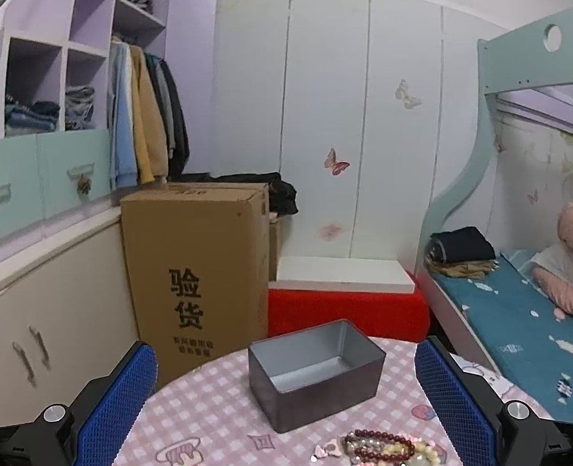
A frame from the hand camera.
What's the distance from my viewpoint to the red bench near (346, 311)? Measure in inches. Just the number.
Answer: 54.6
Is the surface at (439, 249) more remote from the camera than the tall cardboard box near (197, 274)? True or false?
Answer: true
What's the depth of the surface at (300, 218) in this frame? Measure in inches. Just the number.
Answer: 65.4
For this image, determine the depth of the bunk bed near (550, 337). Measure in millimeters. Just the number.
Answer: 873
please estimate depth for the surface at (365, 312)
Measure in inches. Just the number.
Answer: 54.6
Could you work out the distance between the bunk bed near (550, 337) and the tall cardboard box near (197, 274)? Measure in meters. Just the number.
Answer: 1.313
